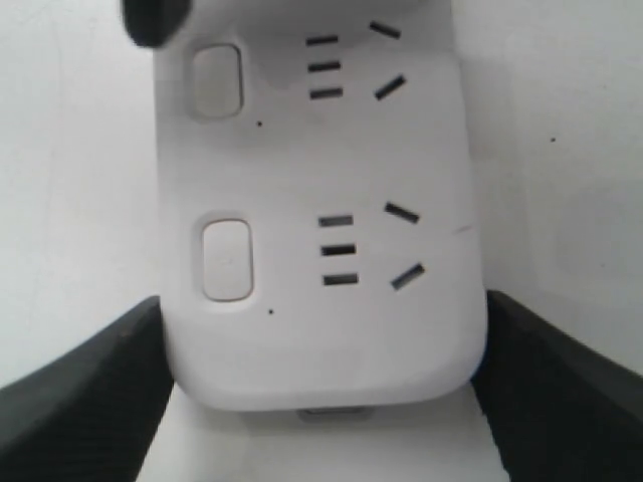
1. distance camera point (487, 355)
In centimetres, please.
11.3 cm
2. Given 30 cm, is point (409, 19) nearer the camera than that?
yes
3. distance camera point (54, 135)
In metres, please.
0.149 m
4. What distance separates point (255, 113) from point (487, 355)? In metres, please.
0.075 m
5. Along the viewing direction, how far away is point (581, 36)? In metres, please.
0.134 m
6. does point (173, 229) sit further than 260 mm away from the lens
no
